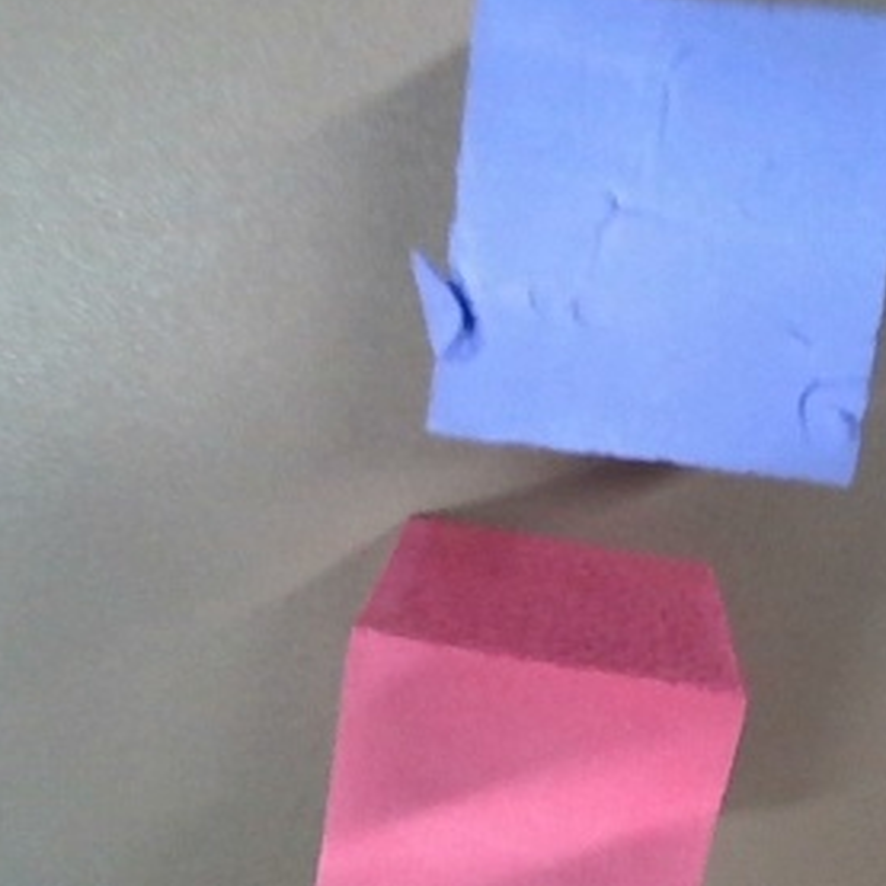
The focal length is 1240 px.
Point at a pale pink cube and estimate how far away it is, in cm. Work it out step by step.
Position in the image: (542, 698)
Edge pixels: (338, 736), (721, 794)
Size in the image = sqrt((721 - 338)**2 + (794 - 736)**2) = 387 px
Physical size ~ 5.8 cm
Depth = focal length * physical size / size in the image = 1240 * 5.8 / 387 = 18.6 cm
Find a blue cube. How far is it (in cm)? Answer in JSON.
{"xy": [686, 164], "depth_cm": 16.1}
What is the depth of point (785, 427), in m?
0.171
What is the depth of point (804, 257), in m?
0.165
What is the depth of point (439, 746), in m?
0.186
